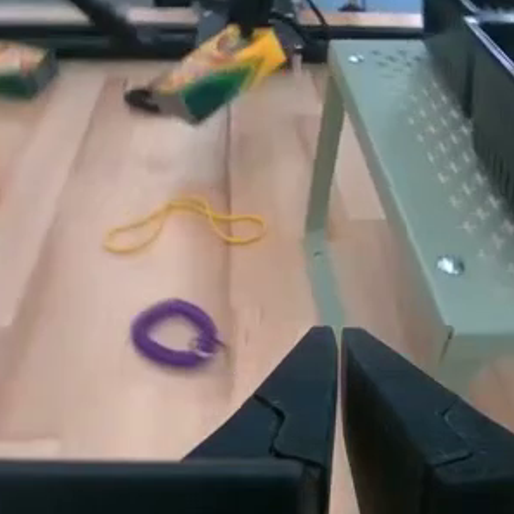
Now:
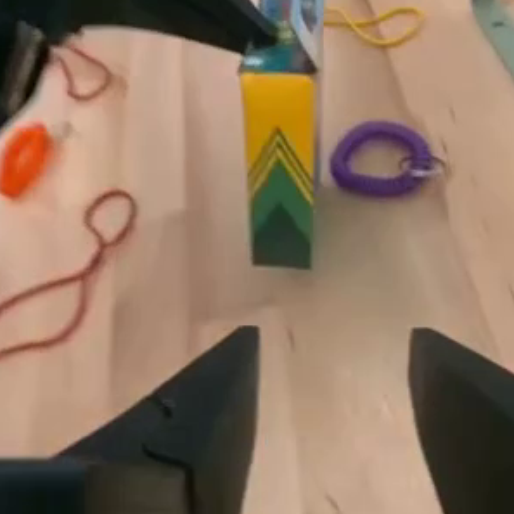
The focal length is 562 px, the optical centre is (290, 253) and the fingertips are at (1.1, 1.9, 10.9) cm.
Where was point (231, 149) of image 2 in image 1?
[71, 287]
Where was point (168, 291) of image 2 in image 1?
out of view
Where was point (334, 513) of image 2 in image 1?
out of view
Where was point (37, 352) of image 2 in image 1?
out of view
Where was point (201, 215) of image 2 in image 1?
[22, 338]
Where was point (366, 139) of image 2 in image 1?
[168, 313]
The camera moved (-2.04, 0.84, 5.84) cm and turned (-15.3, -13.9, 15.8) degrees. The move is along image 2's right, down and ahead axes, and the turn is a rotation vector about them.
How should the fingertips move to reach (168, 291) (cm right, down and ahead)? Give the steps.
Same point in image 1: out of view, so can't triangulate
Depth ≈ 30.2 cm
Right of the camera = (x - centre x) * depth / focal length = (168 - 290) * 30.2 / 562 = -6.6 cm
Down from the camera = (y - centre y) * depth / focal length = (291 - 253) * 30.2 / 562 = 2.0 cm
From the fingertips = (right, down, depth) - fingertips = (-6.6, 2.0, 30.2) - (1.1, 1.9, 10.9) = (-7.7, 0.1, 19.3) cm
Between the fingers? no
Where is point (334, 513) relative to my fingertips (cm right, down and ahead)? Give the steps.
Same point in image 1: out of view, so can't triangulate
Depth ≈ 21.9 cm
Right of the camera = (x - centre x) * depth / focal length = (334 - 290) * 21.9 / 562 = 1.7 cm
Down from the camera = (y - centre y) * depth / focal length = (513 - 253) * 21.9 / 562 = 10.1 cm
From the fingertips = (right, down, depth) - fingertips = (1.7, 10.1, 21.9) - (1.1, 1.9, 10.9) = (0.6, 8.2, 11.0) cm
Between the fingers? no
